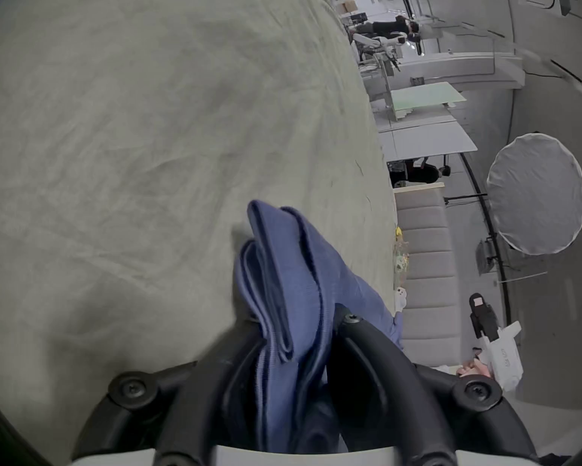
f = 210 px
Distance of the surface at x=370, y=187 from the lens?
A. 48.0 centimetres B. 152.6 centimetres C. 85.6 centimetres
A

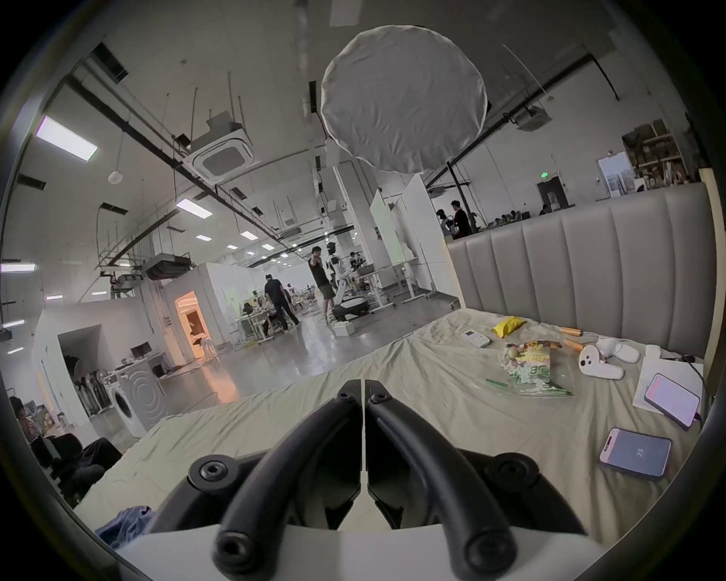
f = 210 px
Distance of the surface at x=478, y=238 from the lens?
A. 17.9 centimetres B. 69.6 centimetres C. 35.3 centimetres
B

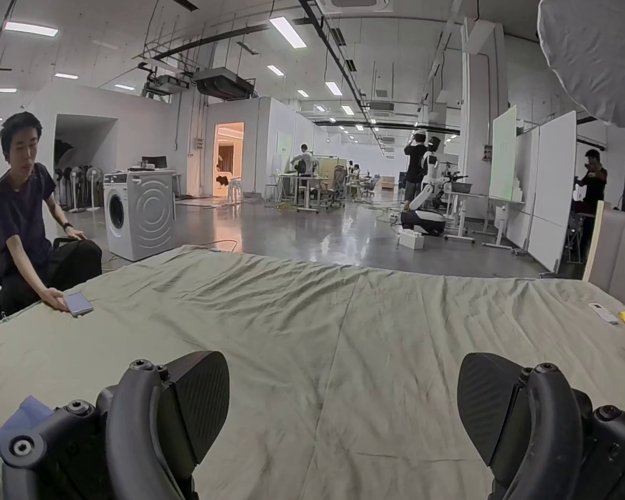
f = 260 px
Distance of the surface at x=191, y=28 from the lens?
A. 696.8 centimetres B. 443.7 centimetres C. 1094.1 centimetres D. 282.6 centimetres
B

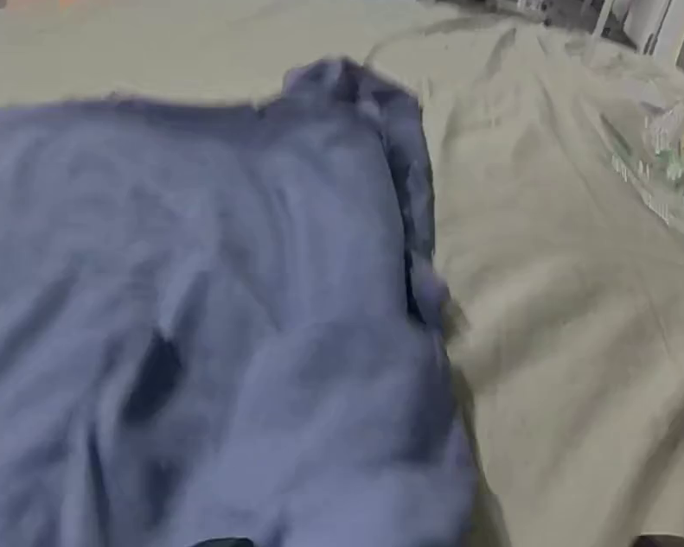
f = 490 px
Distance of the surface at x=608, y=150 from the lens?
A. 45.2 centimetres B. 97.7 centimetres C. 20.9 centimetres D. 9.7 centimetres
A

